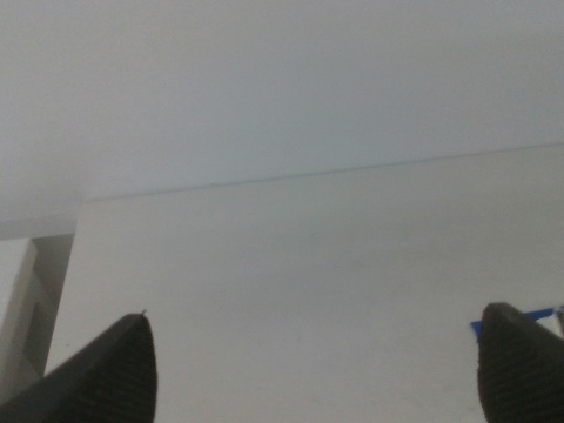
Has point <262, 68> got more than 90 centimeters of space between it and the camera? Return a boolean. False
Has point <40, 294> got more than 100 centimeters of space between it and the camera? Return a boolean. False
Has point <323, 133> got more than 100 centimeters of space between it and the camera? Return a boolean. False
Has point <235, 244> got more than 49 centimeters of space between it and the camera? Return a boolean. True
Has point <383, 302> got more than 100 centimeters of space between it and the camera? Return a boolean. False
Has point <75, 391> got more than 20 centimeters of space between it and the camera? Return a boolean. False
Point <28, 361> is how far from the camera? I'd say 59.9 centimeters.
Using depth, how far is point <383, 302> from point <262, 68>? approx 29.4 centimeters
